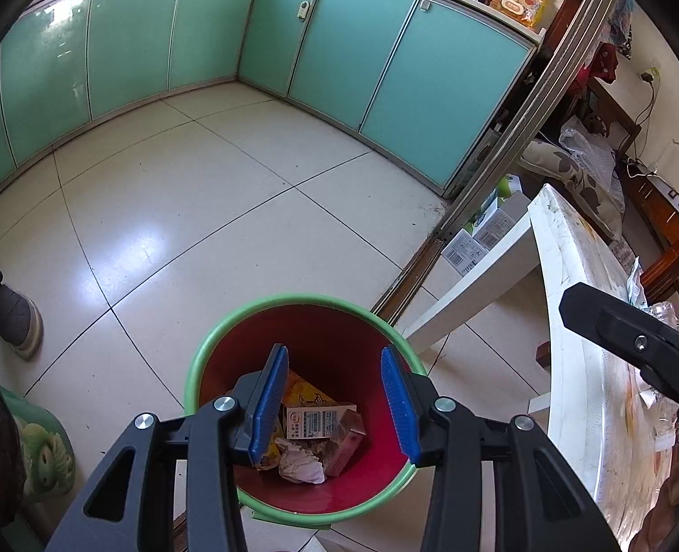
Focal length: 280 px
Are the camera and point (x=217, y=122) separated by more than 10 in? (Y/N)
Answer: Y.
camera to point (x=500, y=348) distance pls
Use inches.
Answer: Around 26.5 in.
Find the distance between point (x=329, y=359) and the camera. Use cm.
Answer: Around 38.8 cm.
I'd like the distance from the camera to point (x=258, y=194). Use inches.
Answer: Around 28.4 in.
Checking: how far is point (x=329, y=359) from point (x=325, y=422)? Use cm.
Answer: Around 9.8 cm.
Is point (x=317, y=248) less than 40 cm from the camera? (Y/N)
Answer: N.
